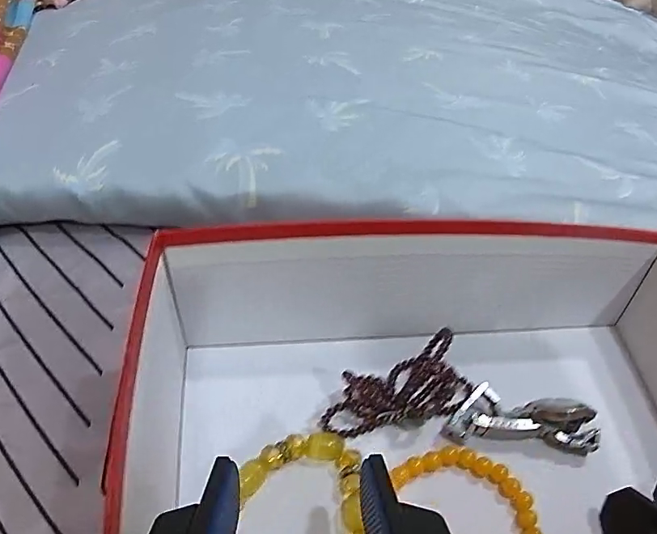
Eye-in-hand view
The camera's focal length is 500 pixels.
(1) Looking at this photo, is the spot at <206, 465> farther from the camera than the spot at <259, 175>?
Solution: No
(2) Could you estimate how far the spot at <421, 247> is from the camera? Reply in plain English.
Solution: I'd estimate 186mm.
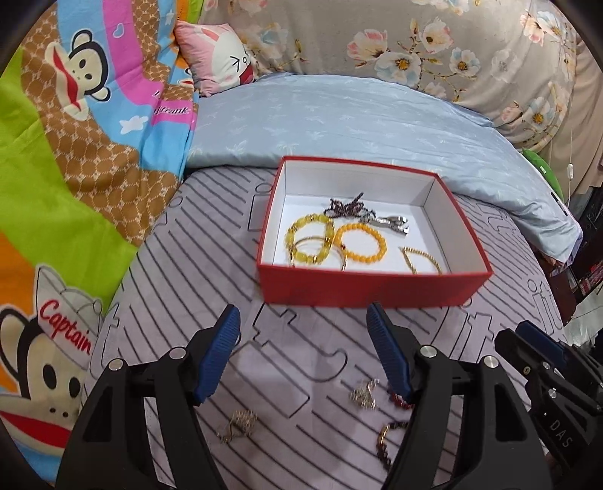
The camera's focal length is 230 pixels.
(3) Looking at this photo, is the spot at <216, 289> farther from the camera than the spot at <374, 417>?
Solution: Yes
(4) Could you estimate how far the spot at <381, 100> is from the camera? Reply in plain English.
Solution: I'd estimate 689mm.
